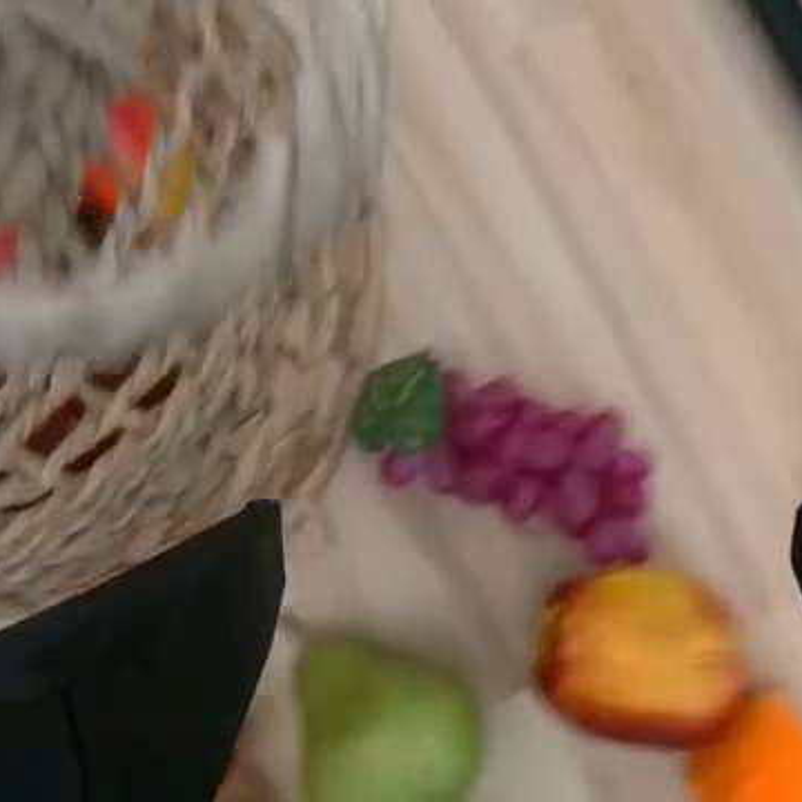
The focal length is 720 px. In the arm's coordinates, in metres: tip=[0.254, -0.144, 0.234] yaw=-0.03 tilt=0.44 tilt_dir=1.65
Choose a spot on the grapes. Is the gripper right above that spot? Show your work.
Grapes: at (520, 460)
Spot straight below the gripper: (530, 481)
Offset right in the image ≈ -0.004 m
Offset up in the image ≈ 0.009 m
Image right, in the arm's axes = (cos(yaw), sin(yaw)) = (cos(-0.03), sin(-0.03)) = (1.000, -0.030)
Image up, in the arm's axes = (-sin(yaw), cos(yaw)) = (0.030, 1.000)
Move = offset right × image right + offset up × image up = -0.004 × (1.000, -0.030) + 0.009 × (0.030, 1.000) = (-0.004, 0.009) m
New position = tip + move = (0.254, -0.144) + (-0.004, 0.009) = (0.250, -0.135) m
Length of the move = √((-0.004)² + 0.009²) = 0.010 m
Lined up (within 0.02 m)? 0.010 < 0.02, so yes
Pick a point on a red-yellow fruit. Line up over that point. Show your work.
Red-yellow fruit: at (640, 653)
Spot straight below the gripper: (530, 481)
Offset right in the image ≈ 0.043 m
Offset up in the image ≈ -0.068 m
Image right, in the arm's axes = (cos(yaw), sin(yaw)) = (cos(-0.03), sin(-0.03)) = (1.000, -0.030)
Image up, in the arm's axes = (-sin(yaw), cos(yaw)) = (0.030, 1.000)
Move = offset right × image right + offset up × image up = 0.043 × (1.000, -0.030) + (-0.068) × (0.030, 1.000) = (0.041, -0.069) m
New position = tip + move = (0.254, -0.144) + (0.041, -0.069) = (0.295, -0.213) m
Length of the move = √(0.041² + (-0.069)²) = 0.080 m
Lined up before the move (within 0.02 m)? 0.080 ≥ 0.02, so no
